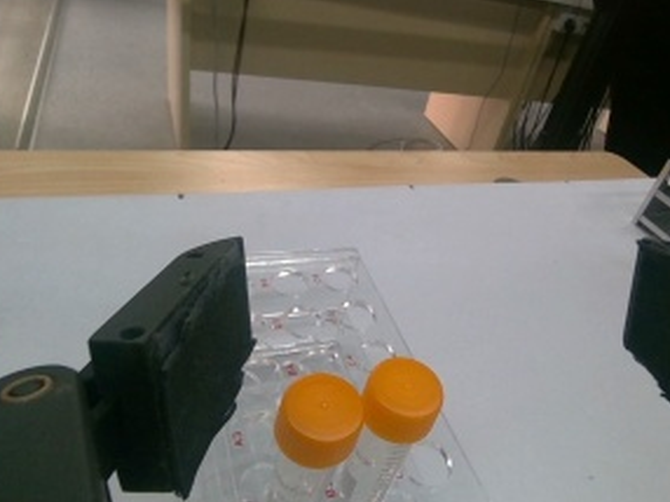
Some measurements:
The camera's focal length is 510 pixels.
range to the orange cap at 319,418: 12.0 centimeters
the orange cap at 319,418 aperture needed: 1.9 centimeters
